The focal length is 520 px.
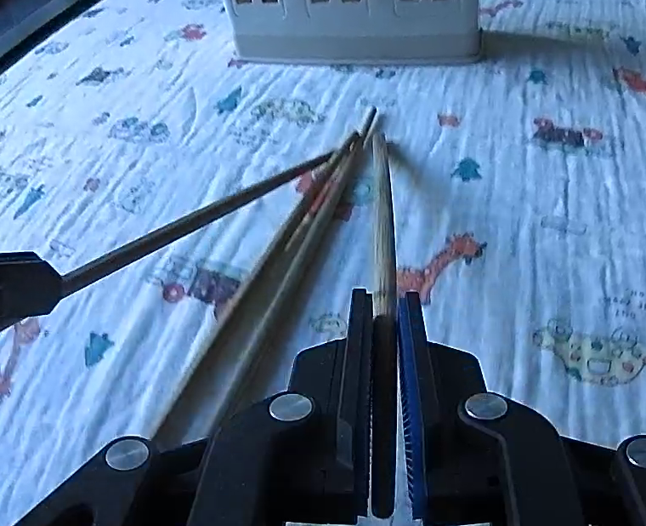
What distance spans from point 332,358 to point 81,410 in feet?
0.528

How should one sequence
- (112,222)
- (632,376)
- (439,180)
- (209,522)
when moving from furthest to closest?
1. (112,222)
2. (439,180)
3. (632,376)
4. (209,522)

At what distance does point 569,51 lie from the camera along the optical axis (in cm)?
33.2

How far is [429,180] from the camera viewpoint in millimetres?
267

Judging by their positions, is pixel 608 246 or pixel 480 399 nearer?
pixel 480 399

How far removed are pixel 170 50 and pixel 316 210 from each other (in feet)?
0.864

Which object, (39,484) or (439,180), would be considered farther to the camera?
(439,180)

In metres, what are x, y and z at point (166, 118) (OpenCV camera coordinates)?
(-0.113, -0.098, 0.349)

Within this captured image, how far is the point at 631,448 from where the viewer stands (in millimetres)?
67

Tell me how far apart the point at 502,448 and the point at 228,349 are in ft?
0.529

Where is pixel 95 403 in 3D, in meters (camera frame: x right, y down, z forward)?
(-0.100, 0.064, 0.211)

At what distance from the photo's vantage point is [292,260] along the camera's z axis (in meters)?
0.246

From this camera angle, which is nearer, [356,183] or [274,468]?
[274,468]

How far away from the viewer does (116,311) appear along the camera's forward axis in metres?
0.243

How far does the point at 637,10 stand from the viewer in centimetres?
36.8

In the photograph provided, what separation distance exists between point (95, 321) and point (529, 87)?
0.293 meters

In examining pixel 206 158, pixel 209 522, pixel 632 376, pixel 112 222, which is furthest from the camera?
pixel 206 158

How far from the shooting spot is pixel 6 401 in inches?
8.49

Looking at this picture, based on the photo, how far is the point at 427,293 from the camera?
0.729 ft

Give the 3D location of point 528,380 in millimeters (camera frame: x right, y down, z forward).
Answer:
(77, 47, 188)

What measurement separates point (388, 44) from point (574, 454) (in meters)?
0.321

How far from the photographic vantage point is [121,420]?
20.4 cm

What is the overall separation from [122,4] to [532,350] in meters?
0.591
